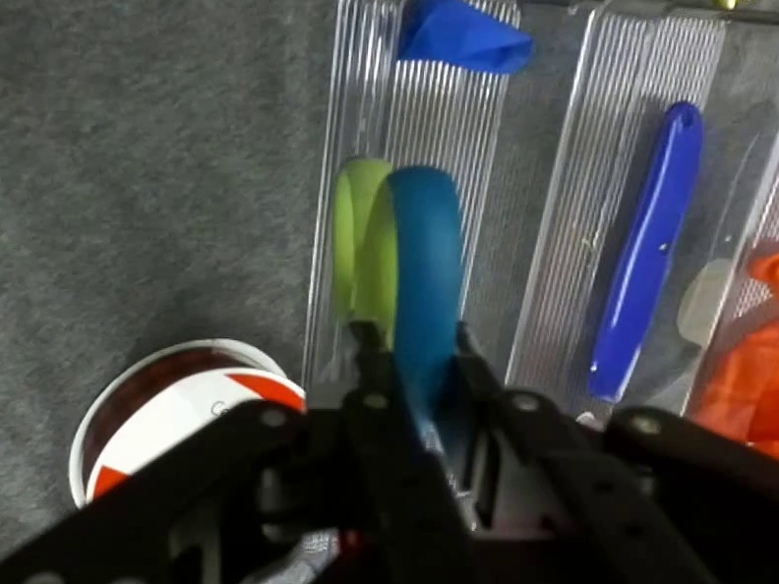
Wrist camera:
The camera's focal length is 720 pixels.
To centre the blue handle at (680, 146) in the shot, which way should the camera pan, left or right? Right
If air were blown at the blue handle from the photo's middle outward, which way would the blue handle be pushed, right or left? Right
